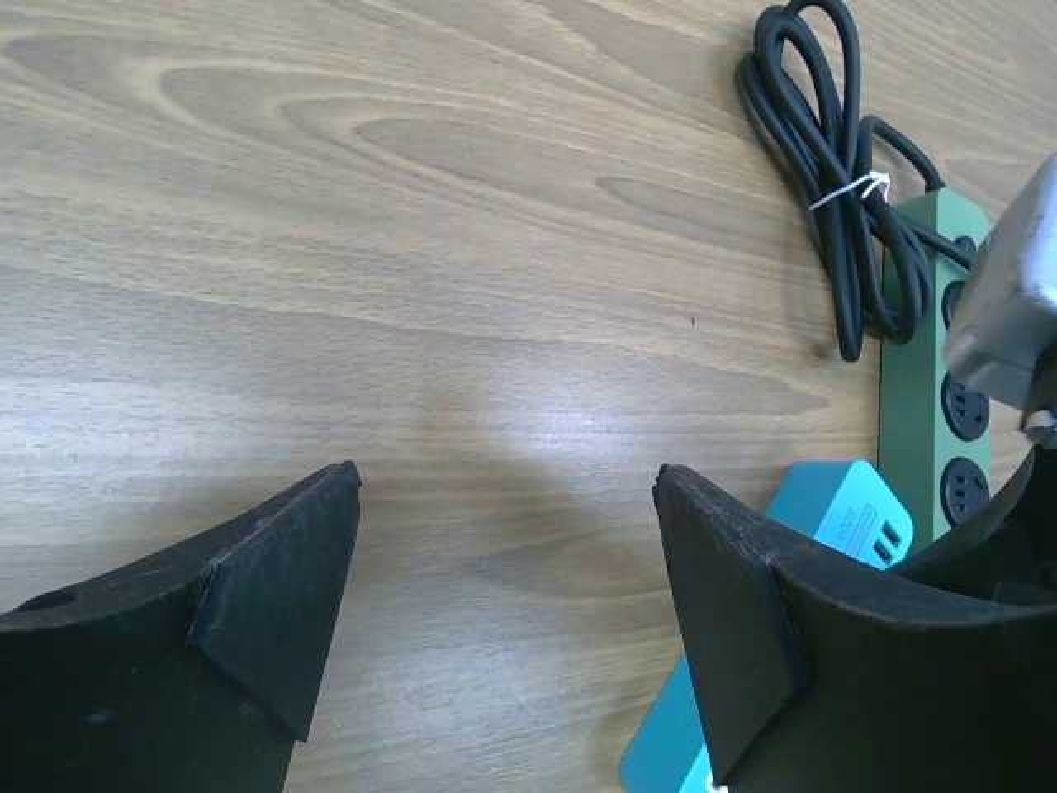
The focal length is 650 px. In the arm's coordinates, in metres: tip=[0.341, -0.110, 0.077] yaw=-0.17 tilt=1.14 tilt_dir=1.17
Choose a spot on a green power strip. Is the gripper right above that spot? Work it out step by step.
Green power strip: pixel (919, 445)
Spot straight below the gripper: (421, 492)
Offset right in the picture ≈ 0.233 m
Offset up in the picture ≈ 0.026 m
Picture right, in the arm's axes = (cos(yaw), sin(yaw)) = (cos(-0.17), sin(-0.17)) = (0.986, -0.169)
Picture up, in the arm's axes = (-sin(yaw), cos(yaw)) = (0.169, 0.986)
Move = offset right * picture right + offset up * picture up = 0.233 * (0.986, -0.169) + 0.026 * (0.169, 0.986) = (0.234, -0.014) m
Goal = tip + move = (0.341, -0.110) + (0.234, -0.014) = (0.575, -0.124) m
Distance to move = sqrt(0.234^2 + (-0.014)^2) = 0.234 m
Lined up (within 0.02 m)? 0.234 >= 0.02, so no
